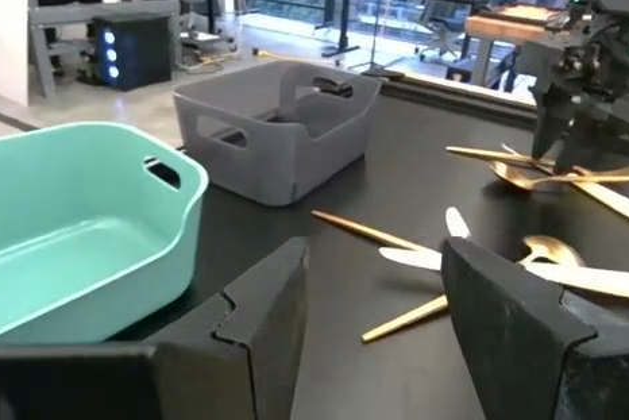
**Say the depth of the teal bin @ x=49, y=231.**
approximately 31.1cm

**Say the depth of the gold utensil handle @ x=366, y=231.**
approximately 36.3cm

**Is the teal bin to the gripper's left or to its right?**
left

